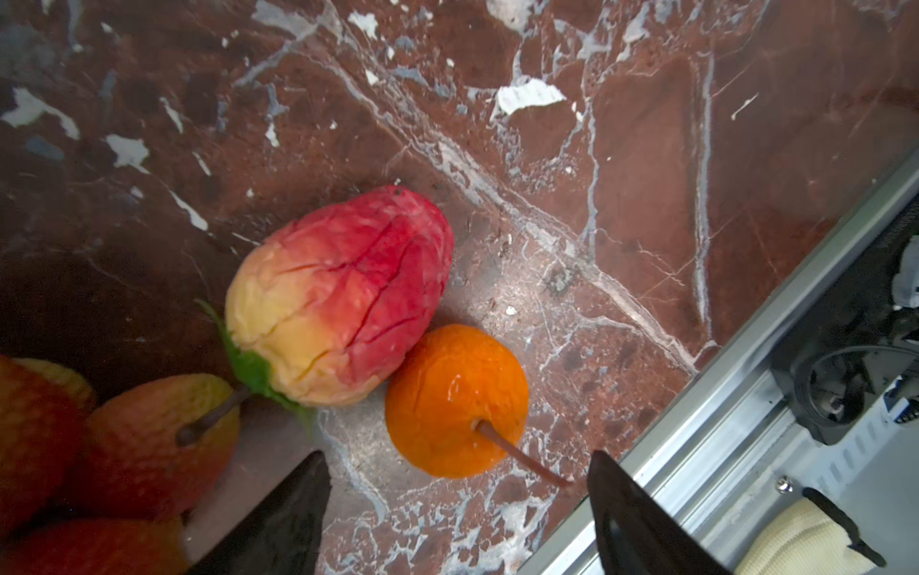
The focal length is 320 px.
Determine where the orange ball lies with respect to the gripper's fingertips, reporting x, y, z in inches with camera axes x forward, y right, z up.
(0.1, 0.0, 0.9)
